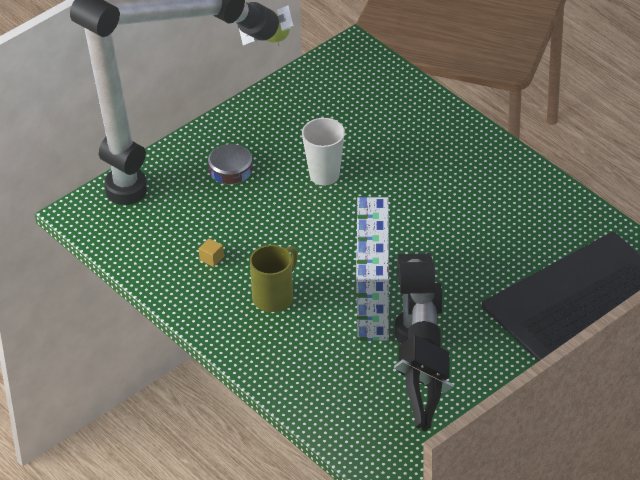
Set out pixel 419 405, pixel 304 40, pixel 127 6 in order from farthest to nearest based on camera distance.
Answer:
1. pixel 304 40
2. pixel 127 6
3. pixel 419 405

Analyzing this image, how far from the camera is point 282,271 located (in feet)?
14.990

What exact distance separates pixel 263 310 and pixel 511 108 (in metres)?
1.357

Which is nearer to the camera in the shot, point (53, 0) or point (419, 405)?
point (419, 405)

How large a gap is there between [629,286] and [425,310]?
0.450 metres

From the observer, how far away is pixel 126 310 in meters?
5.527

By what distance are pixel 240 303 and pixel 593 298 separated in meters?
0.646

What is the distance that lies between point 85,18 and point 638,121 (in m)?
2.188

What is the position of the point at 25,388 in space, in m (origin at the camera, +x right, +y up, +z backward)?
(-0.631, -0.318, -5.430)

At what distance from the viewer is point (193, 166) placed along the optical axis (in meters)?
4.915

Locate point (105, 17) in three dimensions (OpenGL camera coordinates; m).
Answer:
(-0.381, 0.395, -4.498)

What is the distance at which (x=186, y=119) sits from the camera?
209.12 inches

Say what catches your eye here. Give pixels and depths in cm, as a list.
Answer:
- mug (272, 277): 457.0 cm
- block (211, 252): 470.1 cm

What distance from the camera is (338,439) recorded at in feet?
14.479

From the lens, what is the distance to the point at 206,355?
4.562 meters

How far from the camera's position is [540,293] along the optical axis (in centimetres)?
463.4

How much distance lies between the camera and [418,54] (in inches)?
229.11

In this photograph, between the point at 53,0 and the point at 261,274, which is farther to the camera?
the point at 53,0
